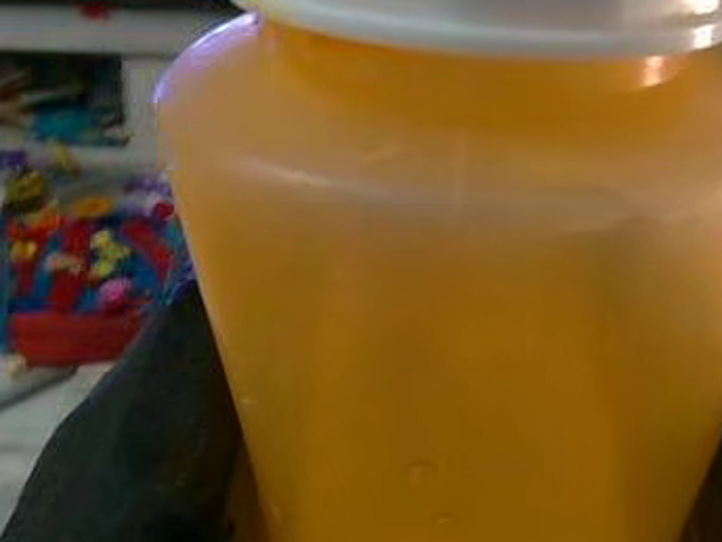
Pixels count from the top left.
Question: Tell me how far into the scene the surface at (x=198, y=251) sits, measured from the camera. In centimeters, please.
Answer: 6.1 centimeters

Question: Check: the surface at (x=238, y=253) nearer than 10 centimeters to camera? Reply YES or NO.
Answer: YES

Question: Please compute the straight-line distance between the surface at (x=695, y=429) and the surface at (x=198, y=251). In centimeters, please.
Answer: 3.9 centimeters

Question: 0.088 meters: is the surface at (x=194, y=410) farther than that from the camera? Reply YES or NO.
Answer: NO

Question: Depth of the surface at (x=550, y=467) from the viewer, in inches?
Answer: 2.4 inches

